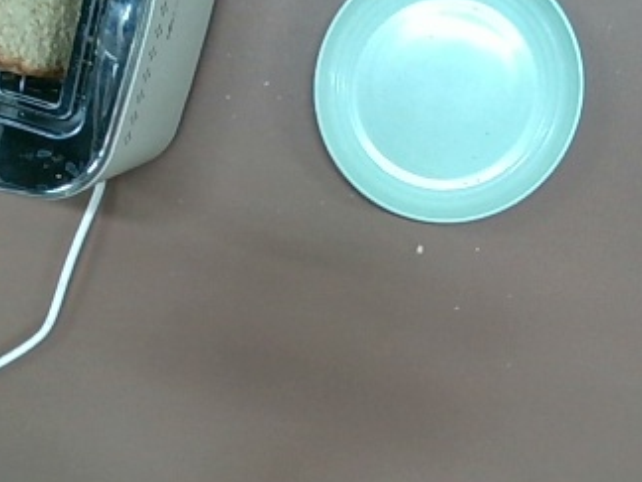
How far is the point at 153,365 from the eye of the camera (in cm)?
65.1

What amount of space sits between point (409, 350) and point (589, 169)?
204 millimetres

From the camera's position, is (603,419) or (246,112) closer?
(246,112)

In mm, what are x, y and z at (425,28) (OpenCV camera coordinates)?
(77, -158, 569)

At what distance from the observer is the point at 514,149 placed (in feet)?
1.913

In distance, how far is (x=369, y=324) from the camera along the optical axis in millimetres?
632

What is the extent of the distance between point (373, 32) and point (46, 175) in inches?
10.38

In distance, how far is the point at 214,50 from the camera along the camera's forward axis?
0.589 metres

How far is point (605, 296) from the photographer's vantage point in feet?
2.021

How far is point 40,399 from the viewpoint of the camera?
664mm

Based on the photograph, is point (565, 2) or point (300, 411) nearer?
point (565, 2)

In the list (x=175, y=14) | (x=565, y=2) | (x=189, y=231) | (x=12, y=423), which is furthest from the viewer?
(x=12, y=423)

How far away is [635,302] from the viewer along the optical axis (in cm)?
61.5

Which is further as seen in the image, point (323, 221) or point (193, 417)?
point (193, 417)

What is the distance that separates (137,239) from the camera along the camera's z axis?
0.626 metres

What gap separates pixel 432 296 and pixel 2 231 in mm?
355

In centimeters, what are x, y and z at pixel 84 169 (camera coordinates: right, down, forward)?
(-13.4, -4.1, 43.8)

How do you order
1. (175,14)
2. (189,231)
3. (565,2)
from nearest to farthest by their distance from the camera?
(175,14), (565,2), (189,231)

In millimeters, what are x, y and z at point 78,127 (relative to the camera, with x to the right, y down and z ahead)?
(-136, -63, 431)

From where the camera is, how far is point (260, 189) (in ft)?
2.006

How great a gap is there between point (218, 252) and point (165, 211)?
2.14 inches

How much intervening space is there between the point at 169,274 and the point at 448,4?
1.000 ft

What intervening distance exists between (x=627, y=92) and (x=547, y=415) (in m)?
0.270
